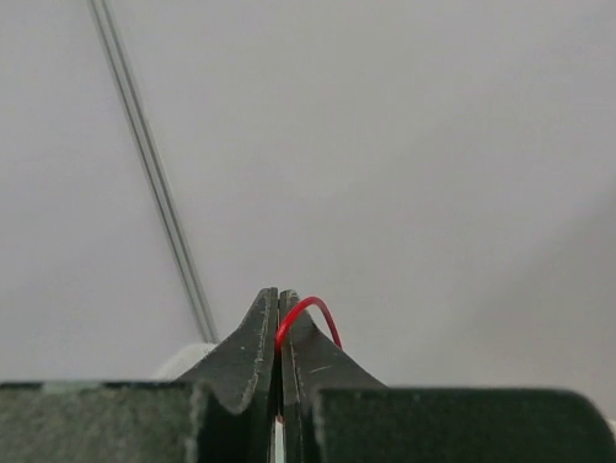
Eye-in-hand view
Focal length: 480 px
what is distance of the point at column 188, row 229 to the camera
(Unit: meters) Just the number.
1.074

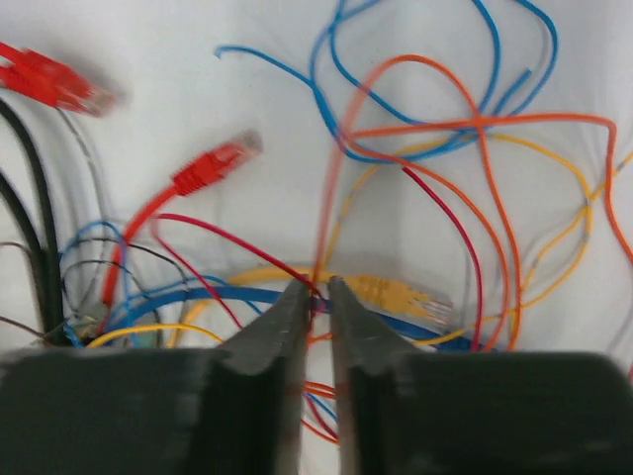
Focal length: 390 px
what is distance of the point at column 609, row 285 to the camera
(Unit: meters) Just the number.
0.151

